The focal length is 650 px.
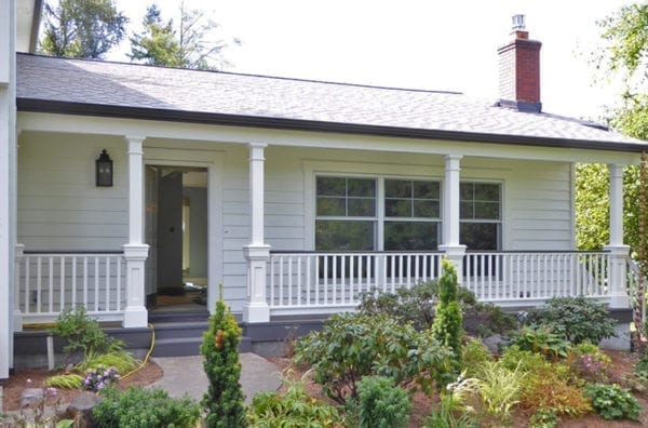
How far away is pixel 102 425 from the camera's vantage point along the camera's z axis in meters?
5.04

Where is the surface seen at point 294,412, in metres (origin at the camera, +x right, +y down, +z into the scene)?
(-0.26, 1.73, 5.67)

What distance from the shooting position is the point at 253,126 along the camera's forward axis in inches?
332

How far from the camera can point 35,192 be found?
28.7ft

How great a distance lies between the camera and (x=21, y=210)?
8.66 metres

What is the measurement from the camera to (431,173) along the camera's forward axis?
35.4 ft

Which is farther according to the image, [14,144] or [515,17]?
[515,17]

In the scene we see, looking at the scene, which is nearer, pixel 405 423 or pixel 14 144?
pixel 405 423

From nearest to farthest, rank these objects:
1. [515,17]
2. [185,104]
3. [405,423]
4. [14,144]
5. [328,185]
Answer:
[405,423], [14,144], [185,104], [328,185], [515,17]

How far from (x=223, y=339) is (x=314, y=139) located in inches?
173

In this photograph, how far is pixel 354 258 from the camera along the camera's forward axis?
10297 millimetres

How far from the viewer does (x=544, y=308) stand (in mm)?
9125

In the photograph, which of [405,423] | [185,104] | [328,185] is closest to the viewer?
[405,423]

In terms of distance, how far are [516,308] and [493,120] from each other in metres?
3.18

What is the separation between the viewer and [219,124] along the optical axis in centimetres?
833

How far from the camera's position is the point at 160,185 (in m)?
10.5

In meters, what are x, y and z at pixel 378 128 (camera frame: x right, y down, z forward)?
(0.76, -1.19, 8.99)

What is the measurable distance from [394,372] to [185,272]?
31.8 feet

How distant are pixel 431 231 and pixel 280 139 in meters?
3.42

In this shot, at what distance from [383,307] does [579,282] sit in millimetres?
4114

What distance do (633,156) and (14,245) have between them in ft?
30.4

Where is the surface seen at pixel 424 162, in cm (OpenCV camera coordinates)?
(167, -85, 1074)
